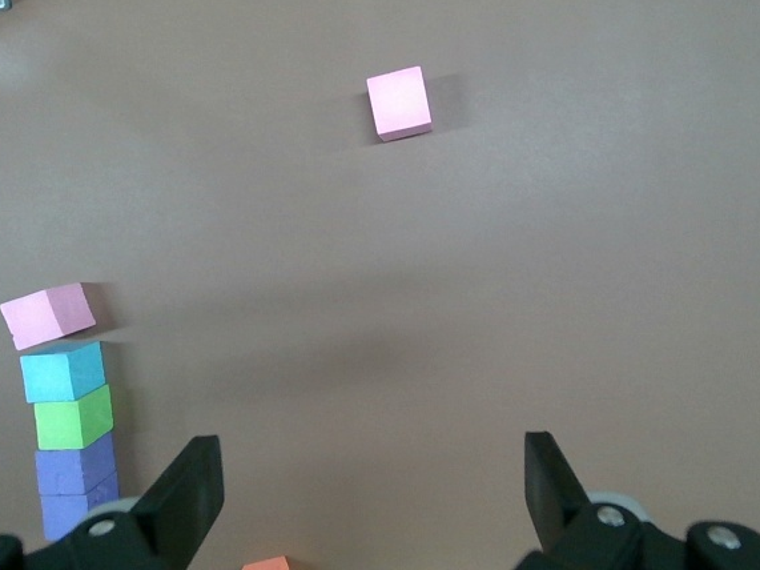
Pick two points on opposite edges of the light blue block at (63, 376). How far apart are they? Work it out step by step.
Real size ≈ 7.1 cm
Edge pixels: (59, 343), (66, 400)
Size in the image = √((66 - 59)² + (400 - 343)²) = 57 px
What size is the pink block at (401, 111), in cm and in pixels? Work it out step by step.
Real size ≈ 6.9 cm
Edge pixels: (393, 72), (406, 136)
Size in the image = √((406 - 393)² + (136 - 72)²) = 65 px
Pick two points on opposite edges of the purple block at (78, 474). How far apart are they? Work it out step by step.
Real size ≈ 5.6 cm
Edge pixels: (72, 451), (83, 493)
Size in the image = √((83 - 72)² + (493 - 451)²) = 43 px
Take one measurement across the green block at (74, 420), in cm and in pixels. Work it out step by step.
Real size ≈ 5.9 cm
Edge pixels: (69, 401), (81, 447)
Size in the image = √((81 - 69)² + (447 - 401)²) = 48 px
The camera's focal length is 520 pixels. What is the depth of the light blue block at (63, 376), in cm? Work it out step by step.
Distance = focal length × real size / size in the image = 520 × 7.1 / 57 = 64.8 cm
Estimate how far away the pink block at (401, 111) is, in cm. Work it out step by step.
Distance = focal length × real size / size in the image = 520 × 6.9 / 65 = 55.2 cm
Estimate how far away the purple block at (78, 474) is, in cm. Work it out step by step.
Distance = focal length × real size / size in the image = 520 × 5.6 / 43 = 67.7 cm
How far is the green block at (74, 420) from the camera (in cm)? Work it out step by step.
Distance = focal length × real size / size in the image = 520 × 5.9 / 48 = 63.9 cm
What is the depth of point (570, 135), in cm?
59.9
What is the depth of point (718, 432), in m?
0.619
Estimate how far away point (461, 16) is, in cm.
59.5
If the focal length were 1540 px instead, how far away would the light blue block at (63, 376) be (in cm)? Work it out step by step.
Distance = focal length × real size / size in the image = 1540 × 7.1 / 57 = 191.8 cm
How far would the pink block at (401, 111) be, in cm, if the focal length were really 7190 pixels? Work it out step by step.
Distance = focal length × real size / size in the image = 7190 × 6.9 / 65 = 763.2 cm
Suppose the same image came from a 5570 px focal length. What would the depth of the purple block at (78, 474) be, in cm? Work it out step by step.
Distance = focal length × real size / size in the image = 5570 × 5.6 / 43 = 725.4 cm
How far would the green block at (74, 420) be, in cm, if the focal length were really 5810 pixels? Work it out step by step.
Distance = focal length × real size / size in the image = 5810 × 5.9 / 48 = 714.1 cm
